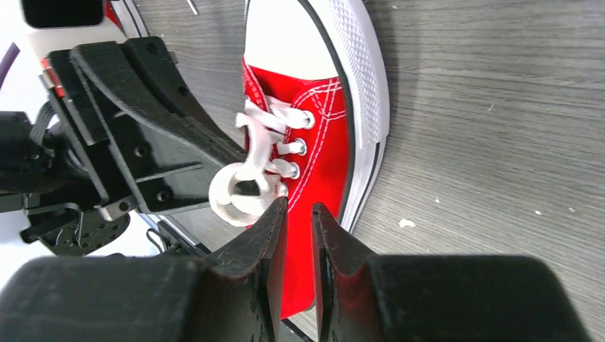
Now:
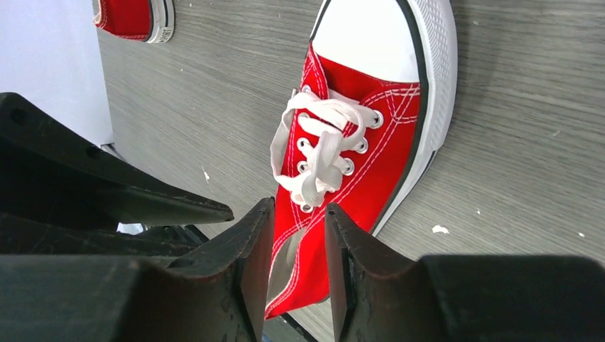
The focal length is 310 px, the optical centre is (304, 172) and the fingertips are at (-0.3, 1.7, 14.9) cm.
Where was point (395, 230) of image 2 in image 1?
[367, 228]
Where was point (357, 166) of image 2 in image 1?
[301, 168]
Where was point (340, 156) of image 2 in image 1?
[286, 160]
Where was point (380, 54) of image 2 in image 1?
[297, 54]
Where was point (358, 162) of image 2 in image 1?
[302, 165]
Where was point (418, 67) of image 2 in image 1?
[333, 61]
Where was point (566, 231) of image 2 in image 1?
[522, 211]
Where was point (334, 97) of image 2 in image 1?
[271, 103]
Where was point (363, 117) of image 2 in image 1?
[295, 119]
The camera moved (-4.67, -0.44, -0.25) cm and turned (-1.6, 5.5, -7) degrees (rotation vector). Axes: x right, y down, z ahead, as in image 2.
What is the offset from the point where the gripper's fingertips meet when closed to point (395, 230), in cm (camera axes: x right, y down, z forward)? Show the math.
In image 1: (367, 228)
Lens distortion: small
Corrected for the turn = (367, 228) rotated by (1.6, -5.5, 7) degrees = (330, 224)
Shift in x = 330 − 395 = -65 px
Pixels from centre = 330 − 304 = 26 px
Depth = (focal length × move right − pixels from centre × move ahead) ÷ shift = (310 × (-4.67) − 26 × (-0.25)) ÷ (-65) = (-1447.7 − (-6.5)) ÷ (-65) = -1441.2 ÷ (-65) = 22.2 cm
Right of the camera = (x − centre x) × depth ÷ focal length = (395 − 304) × 22.2 ÷ 310 = 6.5 cm
Down from the camera = (y − centre y) × depth ÷ focal length = (230 − 172) × 22.2 ÷ 310 = 4.2 cm
Offset = (right, down, depth) − fingertips = (6.5, 4.2, 22.2) − (-0.3, 1.7, 14.9) = (6.8, 2.5, 7.3) cm
Between the fingers? no
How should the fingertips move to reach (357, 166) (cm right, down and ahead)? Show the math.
In image 1: (301, 168)
Lens distortion: small
Corrected for the turn = (301, 168) rotated by (1.6, -5.5, 7) degrees = (272, 157)
Shift in x = 272 − 357 = -85 px
Pixels from centre = 272 − 304 = -32 px
Depth = (focal length × move right − pixels from centre × move ahead) ÷ shift = (310 × (-4.67) − (-32) × (-0.25)) ÷ (-85) = (-1447.7 − 8) ÷ (-85) = -1455.7 ÷ (-85) = 17.1 cm
Right of the camera = (x − centre x) × depth ÷ focal length = (357 − 304) × 17.1 ÷ 310 = 2.9 cm
Down from the camera = (y − centre y) × depth ÷ focal length = (166 − 172) × 17.1 ÷ 310 = -0.3 cm
Offset = (right, down, depth) − fingertips = (2.9, -0.3, 17.1) − (-0.3, 1.7, 14.9) = (3.2, -2.0, 2.2) cm
Between the fingers? no
